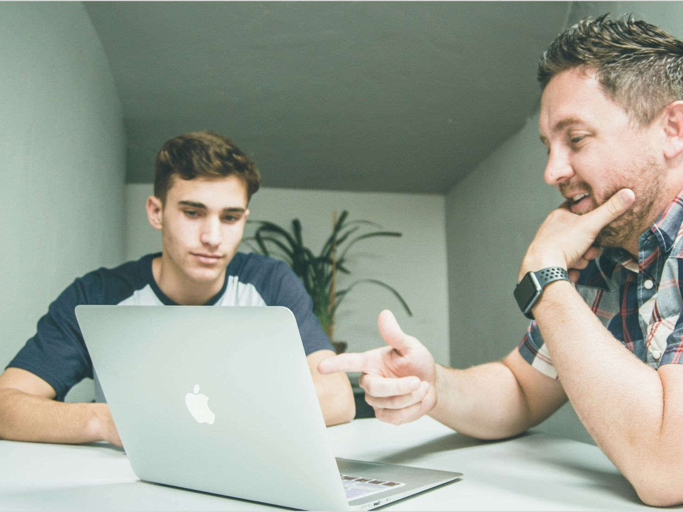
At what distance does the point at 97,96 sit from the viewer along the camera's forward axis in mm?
2760

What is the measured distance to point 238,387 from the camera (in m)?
0.70

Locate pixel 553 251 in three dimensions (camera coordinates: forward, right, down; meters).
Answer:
(1.11, 0.40, -0.01)

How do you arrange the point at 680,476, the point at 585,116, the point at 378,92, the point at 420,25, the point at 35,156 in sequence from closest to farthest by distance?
the point at 680,476
the point at 585,116
the point at 35,156
the point at 420,25
the point at 378,92

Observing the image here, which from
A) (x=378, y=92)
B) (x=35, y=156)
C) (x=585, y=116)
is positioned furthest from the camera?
(x=378, y=92)

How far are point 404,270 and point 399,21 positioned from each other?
2.37 metres

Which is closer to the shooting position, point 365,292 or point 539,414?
point 539,414

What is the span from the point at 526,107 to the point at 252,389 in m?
2.96

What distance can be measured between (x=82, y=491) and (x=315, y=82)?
258 centimetres

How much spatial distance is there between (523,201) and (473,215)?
0.83 metres

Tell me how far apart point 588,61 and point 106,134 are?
2500mm

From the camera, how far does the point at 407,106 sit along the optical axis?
3353 mm

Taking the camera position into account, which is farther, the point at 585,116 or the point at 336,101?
the point at 336,101

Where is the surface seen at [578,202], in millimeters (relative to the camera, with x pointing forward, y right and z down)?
(1215, 489, -110)

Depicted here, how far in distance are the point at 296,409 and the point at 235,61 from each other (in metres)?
2.57

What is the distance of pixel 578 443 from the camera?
111cm

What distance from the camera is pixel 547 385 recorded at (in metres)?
1.24

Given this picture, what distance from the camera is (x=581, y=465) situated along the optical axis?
3.07ft

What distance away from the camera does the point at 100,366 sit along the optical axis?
34.0 inches

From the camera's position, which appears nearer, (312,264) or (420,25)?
(420,25)

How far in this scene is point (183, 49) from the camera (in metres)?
2.83

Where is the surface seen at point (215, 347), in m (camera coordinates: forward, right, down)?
(0.70, -0.14, 0.10)

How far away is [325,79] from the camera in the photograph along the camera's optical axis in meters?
3.10
